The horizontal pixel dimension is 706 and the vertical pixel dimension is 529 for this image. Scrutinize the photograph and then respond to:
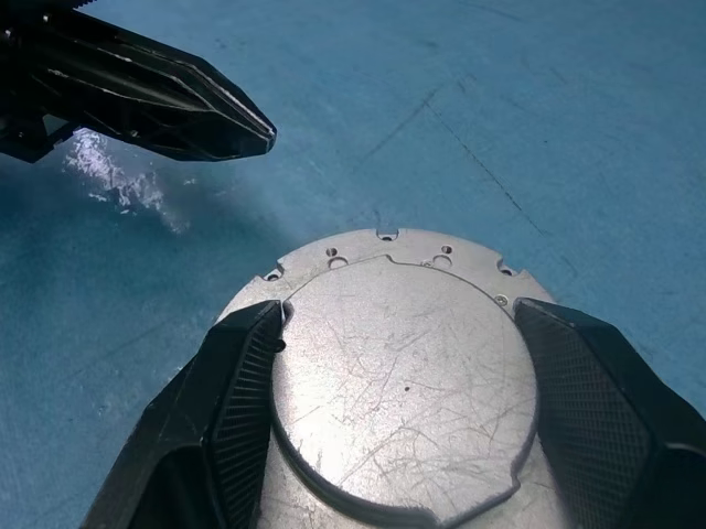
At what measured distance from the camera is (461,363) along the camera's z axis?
91 millimetres

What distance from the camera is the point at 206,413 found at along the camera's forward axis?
6.4 cm

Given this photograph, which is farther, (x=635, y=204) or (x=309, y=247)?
(x=635, y=204)

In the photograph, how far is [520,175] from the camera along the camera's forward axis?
0.187 m

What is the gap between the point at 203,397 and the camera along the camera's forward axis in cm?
6.7

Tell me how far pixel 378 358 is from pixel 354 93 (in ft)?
0.546

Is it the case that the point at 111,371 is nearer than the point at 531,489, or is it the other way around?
the point at 531,489

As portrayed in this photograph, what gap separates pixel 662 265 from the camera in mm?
159

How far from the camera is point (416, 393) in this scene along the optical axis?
0.087 metres

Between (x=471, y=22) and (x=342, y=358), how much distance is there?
253 millimetres

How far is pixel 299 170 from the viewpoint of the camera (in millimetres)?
186

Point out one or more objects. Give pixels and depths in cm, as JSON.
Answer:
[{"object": "lid", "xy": [397, 374], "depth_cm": 9.0}]

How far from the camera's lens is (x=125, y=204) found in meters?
0.172

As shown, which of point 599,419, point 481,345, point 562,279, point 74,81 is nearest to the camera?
point 599,419

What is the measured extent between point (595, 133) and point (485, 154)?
0.058 m

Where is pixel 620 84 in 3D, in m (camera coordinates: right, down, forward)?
(0.143, -0.098, 0.230)

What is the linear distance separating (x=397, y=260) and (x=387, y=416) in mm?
42

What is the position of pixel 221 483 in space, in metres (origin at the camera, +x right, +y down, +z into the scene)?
(-0.019, 0.032, 0.065)
